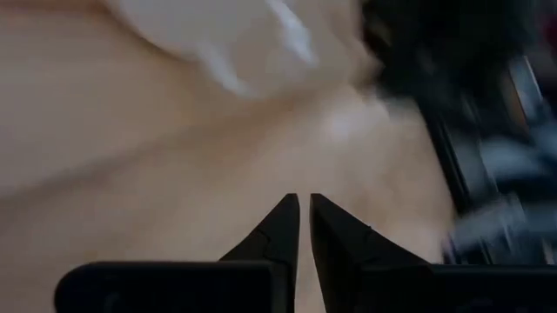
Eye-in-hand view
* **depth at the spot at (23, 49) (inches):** 4.8
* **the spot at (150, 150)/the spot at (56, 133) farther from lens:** spot at (150, 150)
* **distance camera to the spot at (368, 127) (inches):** 14.8
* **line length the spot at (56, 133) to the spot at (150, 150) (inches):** 1.6
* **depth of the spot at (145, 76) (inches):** 6.3
